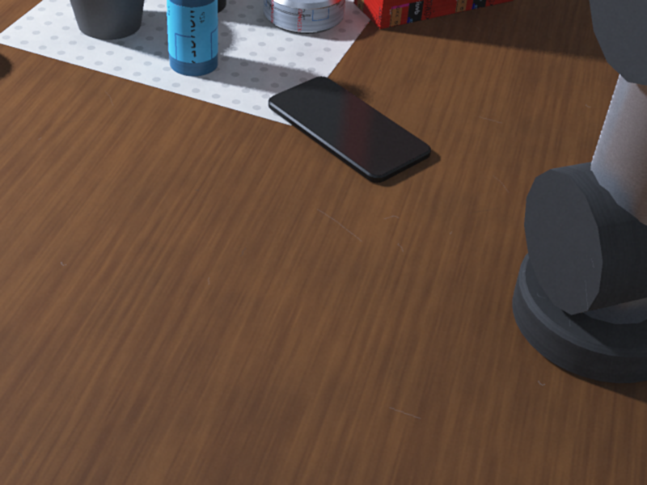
[request] In terms of distance to the camera, which is greater: the phone at (x=349, y=128) or the spot at pixel (x=535, y=335)?
[reply] The phone at (x=349, y=128).
[request] Is the spot at pixel (x=408, y=150) at a shallower depth than the spot at pixel (x=254, y=290)? (Y/N)
[reply] N.
[request] Compute the depth of the spot at pixel (x=521, y=223) in camera coordinates. In inches, please.
[reply] Roughly 33.8 in.
[request] Tell me the distance between the camera and the spot at pixel (x=552, y=15). In inches, please.
[reply] Roughly 44.2 in.
